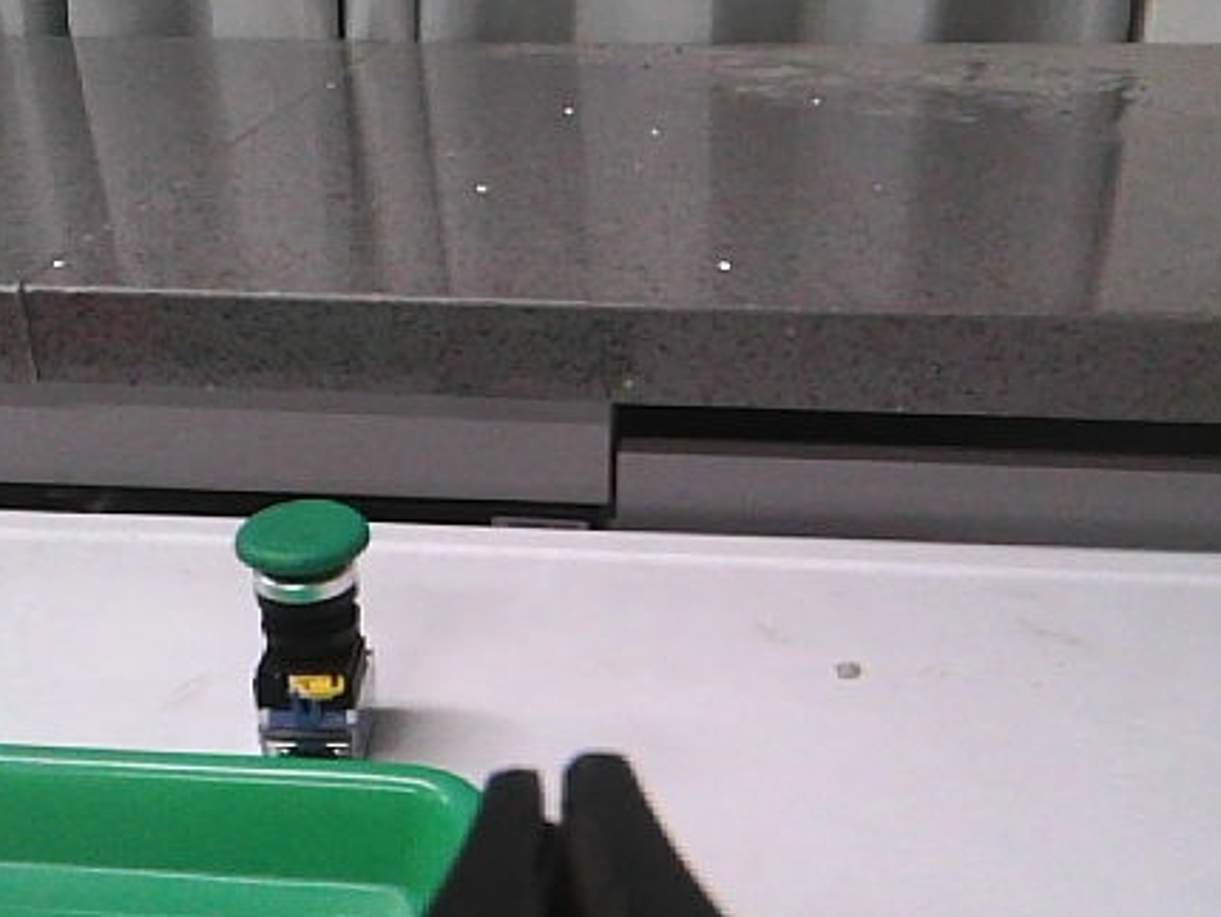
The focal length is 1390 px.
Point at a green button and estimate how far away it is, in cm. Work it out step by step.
Position in the image: (299, 540)
Edges: (237, 540), (367, 540)
Apparent size = 367 − 237 = 130 px
Real size ≈ 3.7 cm
Depth = focal length × real size ÷ apparent size = 1390 × 3.7 ÷ 130 = 39.6 cm
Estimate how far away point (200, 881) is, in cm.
37.8
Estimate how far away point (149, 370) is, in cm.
53.7
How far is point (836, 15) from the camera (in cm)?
108.4
